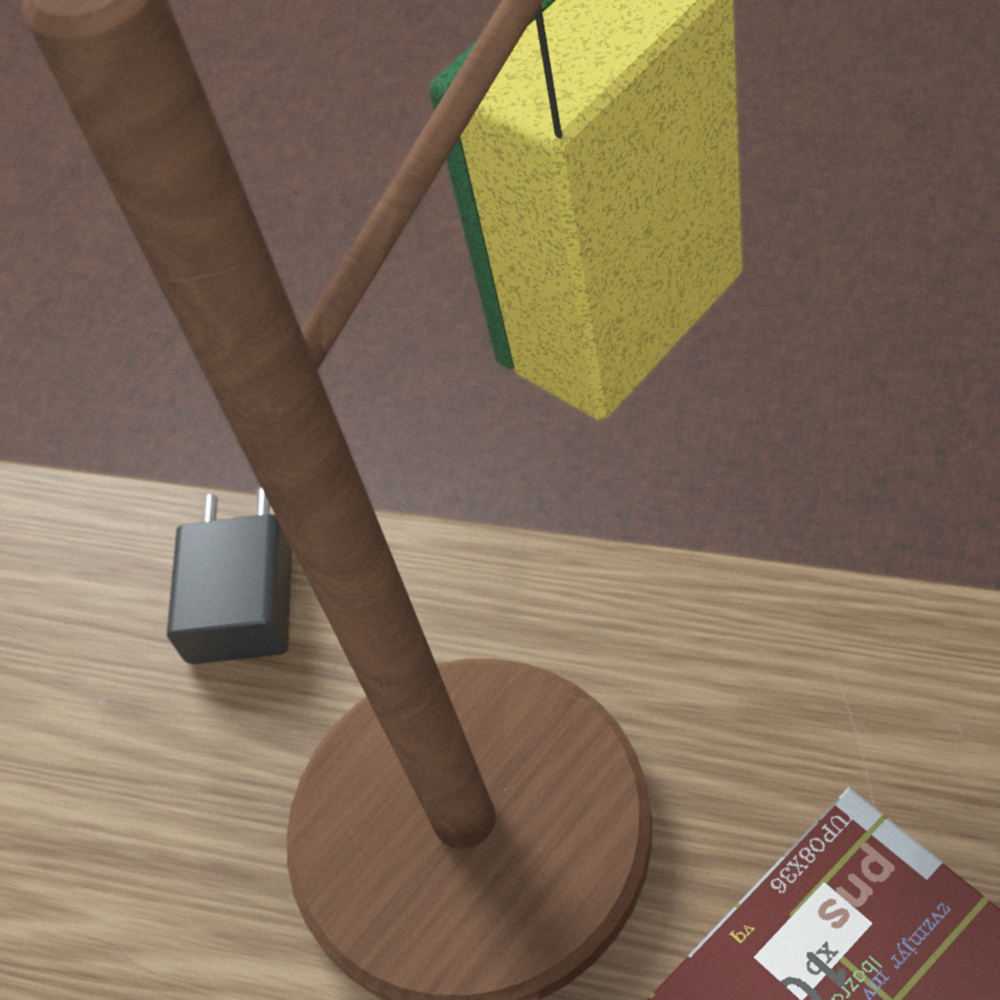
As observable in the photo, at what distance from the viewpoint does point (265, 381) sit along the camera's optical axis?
0.861ft

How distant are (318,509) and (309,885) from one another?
7.28 inches

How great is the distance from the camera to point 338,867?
1.456ft

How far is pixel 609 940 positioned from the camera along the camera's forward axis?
0.427 m

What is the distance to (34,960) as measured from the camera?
0.457 metres

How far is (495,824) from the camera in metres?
0.444

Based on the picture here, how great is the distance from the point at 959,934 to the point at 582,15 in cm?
22.4

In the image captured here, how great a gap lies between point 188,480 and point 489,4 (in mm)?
686

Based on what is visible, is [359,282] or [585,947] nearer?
[359,282]

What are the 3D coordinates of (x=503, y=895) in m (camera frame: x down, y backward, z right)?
(0.112, -0.431, 0.001)

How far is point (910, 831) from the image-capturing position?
438mm

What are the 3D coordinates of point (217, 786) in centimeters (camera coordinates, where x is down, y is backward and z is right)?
(9.0, -48.0, -8.9)

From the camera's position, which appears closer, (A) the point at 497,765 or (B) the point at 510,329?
(B) the point at 510,329

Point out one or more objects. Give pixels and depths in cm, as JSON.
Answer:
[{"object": "plug", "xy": [230, 587], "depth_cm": 49.4}]

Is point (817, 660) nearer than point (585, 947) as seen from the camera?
No

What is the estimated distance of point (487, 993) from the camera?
41.7 cm

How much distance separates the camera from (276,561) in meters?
0.500

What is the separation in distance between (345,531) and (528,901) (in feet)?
0.555
